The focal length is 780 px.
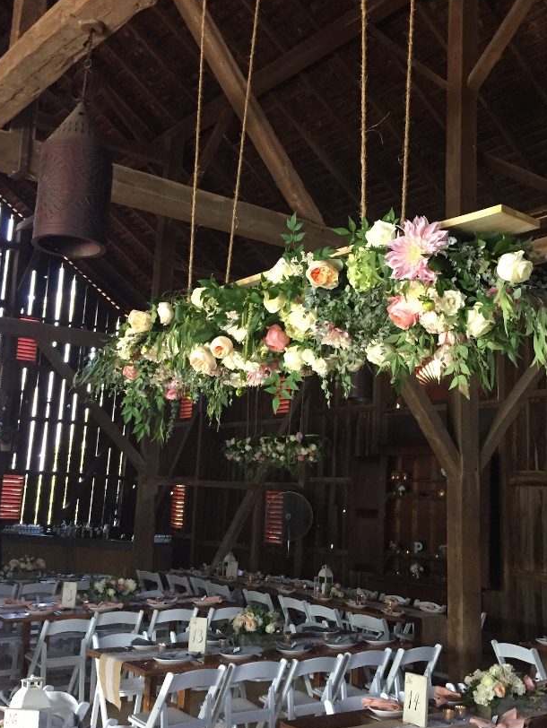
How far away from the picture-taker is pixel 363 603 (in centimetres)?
842

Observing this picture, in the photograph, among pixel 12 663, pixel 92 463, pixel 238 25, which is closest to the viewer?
pixel 12 663

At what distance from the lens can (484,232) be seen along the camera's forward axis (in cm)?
287

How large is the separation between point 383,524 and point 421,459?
1076mm

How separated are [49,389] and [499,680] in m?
13.0

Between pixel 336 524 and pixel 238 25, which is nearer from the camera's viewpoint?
pixel 238 25

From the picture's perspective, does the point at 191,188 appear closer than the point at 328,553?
Yes

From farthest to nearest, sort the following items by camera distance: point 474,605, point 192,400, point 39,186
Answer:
1. point 474,605
2. point 192,400
3. point 39,186

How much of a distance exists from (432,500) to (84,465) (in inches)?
317

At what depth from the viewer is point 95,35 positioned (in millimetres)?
3565

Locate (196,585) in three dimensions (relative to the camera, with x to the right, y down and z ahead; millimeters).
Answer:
(-947, 2745, 9736)

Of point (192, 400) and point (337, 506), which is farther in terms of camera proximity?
point (337, 506)

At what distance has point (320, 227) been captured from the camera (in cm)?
574

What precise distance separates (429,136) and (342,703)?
7.27 m

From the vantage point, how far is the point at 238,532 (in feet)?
39.9

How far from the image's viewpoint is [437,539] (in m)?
10.6

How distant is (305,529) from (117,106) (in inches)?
275

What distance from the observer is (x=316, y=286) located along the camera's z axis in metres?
3.04

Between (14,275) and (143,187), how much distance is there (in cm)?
1089

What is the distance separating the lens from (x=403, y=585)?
10.7m

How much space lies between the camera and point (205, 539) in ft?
47.6

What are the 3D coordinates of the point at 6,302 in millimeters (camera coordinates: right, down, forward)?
(-5153, -1190, 15192)

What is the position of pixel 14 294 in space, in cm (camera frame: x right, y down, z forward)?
(-502, -135, 1526)
